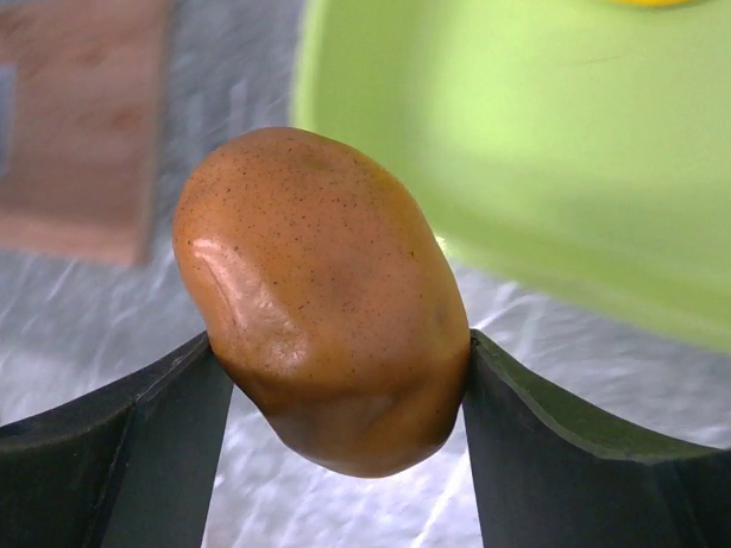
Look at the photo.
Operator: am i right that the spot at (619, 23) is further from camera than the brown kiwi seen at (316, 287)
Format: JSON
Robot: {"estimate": true}
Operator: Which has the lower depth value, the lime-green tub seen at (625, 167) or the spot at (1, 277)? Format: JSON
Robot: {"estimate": "lime-green tub seen at (625, 167)"}
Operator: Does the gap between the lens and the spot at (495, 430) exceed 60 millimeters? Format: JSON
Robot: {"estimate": true}
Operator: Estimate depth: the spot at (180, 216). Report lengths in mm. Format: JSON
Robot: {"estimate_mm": 117}
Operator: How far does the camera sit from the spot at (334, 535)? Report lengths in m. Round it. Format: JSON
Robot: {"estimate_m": 0.33}
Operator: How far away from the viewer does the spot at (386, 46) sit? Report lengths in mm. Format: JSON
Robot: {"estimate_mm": 290}
